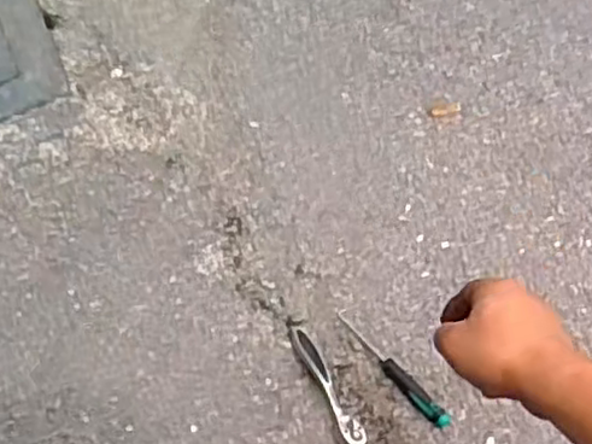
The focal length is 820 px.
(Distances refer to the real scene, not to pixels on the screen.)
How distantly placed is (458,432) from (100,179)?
51.9 cm

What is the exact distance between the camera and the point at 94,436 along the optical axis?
855 mm

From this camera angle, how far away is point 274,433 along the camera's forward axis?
0.83 meters

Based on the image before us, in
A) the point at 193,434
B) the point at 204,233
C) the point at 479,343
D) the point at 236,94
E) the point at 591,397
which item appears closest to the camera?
the point at 591,397

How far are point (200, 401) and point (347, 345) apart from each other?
0.17m

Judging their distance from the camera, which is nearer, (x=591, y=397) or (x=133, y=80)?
(x=591, y=397)

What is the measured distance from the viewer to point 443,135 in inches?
38.81

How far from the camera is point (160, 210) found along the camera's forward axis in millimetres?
985

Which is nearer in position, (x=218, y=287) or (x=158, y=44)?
(x=218, y=287)

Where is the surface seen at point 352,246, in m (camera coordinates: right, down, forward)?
(0.065, 0.028, 0.929)

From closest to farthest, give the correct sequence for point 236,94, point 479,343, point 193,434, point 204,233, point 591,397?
point 591,397, point 479,343, point 193,434, point 204,233, point 236,94

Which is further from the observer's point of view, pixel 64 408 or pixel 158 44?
pixel 158 44

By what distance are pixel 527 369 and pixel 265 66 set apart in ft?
2.27

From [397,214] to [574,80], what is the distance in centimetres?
29.0

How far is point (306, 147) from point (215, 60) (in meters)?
0.18

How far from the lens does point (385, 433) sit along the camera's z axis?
0.82 metres

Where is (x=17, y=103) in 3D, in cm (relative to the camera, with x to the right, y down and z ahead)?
(-34.9, -14.8, 108.7)

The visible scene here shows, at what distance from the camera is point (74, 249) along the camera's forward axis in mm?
973

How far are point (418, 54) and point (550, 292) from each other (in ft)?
1.18

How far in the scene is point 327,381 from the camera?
842 millimetres

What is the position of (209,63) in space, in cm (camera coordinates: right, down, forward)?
(-11.0, -20.3, 109.2)

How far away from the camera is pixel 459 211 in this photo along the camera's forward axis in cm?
93.1

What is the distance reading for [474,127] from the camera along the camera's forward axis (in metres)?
0.99
